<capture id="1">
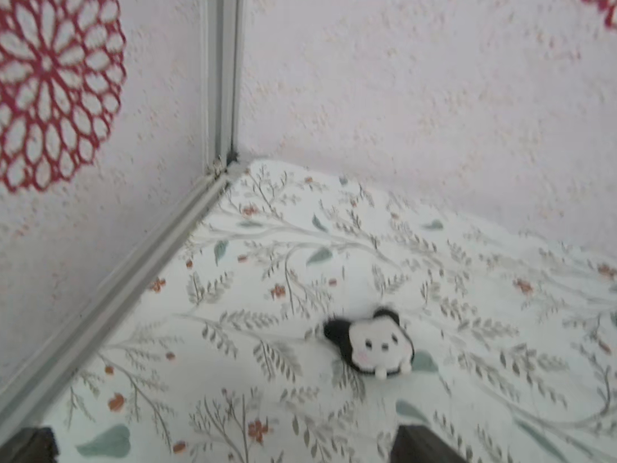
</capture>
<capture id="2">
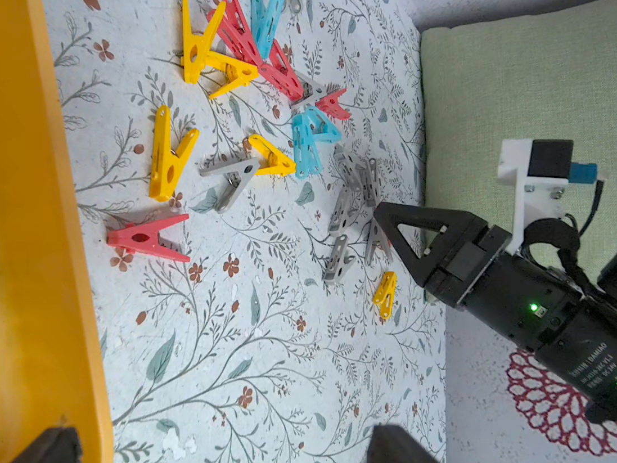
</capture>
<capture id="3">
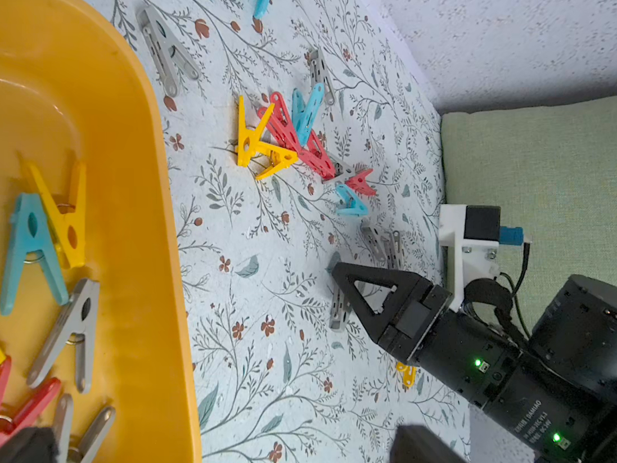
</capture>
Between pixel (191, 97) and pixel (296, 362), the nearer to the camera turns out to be pixel (191, 97).
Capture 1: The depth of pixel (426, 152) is 46.0 centimetres.
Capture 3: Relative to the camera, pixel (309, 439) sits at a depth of 35.2 centimetres.
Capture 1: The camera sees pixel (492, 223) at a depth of 43.2 centimetres.
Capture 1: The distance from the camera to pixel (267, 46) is 43.8 centimetres.
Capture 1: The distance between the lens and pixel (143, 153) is 35.8 centimetres.
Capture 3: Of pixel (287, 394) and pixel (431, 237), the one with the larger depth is pixel (431, 237).
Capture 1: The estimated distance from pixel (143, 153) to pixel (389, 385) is 29.3 centimetres.
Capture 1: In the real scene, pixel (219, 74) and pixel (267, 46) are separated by 6.4 centimetres, point to point.
